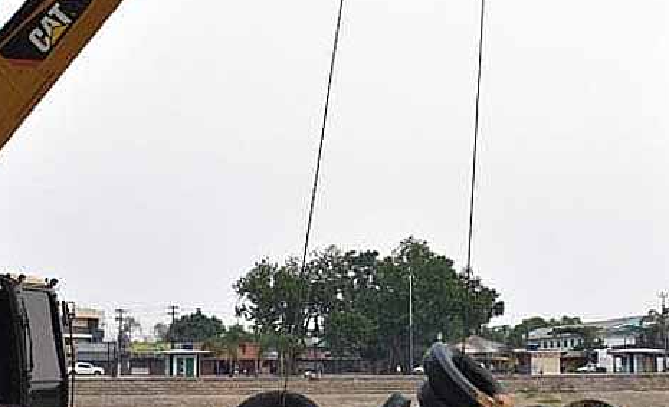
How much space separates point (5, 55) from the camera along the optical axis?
12.0 metres

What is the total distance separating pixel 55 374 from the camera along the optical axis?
1325cm

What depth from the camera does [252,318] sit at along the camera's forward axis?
70465mm

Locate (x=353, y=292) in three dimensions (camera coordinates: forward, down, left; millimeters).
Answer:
(65048, 3885, -812)

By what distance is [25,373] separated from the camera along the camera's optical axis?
495 inches

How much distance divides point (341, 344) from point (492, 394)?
54049 mm

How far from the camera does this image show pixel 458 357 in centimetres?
1116

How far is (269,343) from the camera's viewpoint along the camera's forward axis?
72906mm

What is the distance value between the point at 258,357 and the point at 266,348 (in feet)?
3.46

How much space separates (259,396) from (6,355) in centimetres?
260

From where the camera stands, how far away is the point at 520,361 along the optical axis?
70067mm

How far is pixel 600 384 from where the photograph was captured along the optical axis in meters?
37.6

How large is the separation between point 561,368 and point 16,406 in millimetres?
68018

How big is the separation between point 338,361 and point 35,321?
52.9m

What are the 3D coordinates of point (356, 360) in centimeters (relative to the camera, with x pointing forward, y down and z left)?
(6511, 683, -94)

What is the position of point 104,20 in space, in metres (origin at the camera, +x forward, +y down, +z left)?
(12.15, -1.50, 1.90)

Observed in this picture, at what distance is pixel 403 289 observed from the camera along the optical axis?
64.3 m
